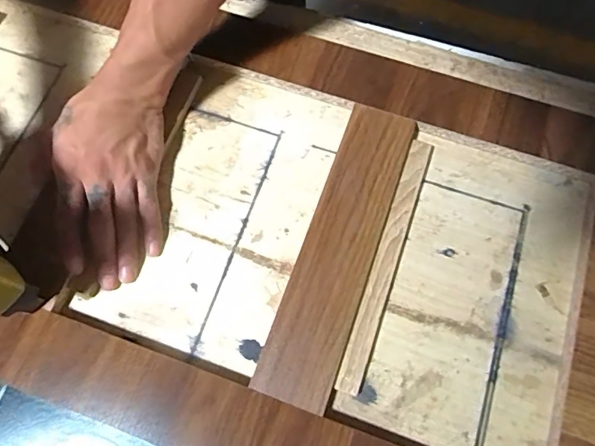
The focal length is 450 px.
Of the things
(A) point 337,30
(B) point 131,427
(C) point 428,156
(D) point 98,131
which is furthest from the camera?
(A) point 337,30

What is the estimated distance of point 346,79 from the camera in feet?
1.402

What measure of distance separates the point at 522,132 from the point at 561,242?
10.6 centimetres

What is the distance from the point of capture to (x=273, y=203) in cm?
40.8

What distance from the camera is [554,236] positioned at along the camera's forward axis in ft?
1.304

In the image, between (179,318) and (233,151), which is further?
(233,151)

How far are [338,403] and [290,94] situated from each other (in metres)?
0.288

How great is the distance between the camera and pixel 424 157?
16.35 inches

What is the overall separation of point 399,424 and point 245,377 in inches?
4.95

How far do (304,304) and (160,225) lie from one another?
14.5 cm

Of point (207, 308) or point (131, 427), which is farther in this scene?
point (207, 308)

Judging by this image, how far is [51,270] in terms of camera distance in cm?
37.8

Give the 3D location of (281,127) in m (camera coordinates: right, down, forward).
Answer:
(-0.015, -0.093, 0.433)

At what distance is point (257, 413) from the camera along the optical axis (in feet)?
1.107

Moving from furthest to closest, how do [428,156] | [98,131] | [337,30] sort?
[337,30]
[428,156]
[98,131]

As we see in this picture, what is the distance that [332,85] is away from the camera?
0.425 meters

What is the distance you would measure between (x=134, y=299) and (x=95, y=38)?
0.917ft

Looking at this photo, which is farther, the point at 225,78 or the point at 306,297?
the point at 225,78

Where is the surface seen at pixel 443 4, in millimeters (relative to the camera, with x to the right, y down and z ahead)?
(505, -757, 1541)

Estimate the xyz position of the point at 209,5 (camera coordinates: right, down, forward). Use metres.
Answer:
(-0.067, -0.165, 0.339)

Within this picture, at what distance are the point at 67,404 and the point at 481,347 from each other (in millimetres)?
328

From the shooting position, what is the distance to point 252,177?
0.415 meters

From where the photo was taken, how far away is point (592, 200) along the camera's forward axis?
39.4 cm
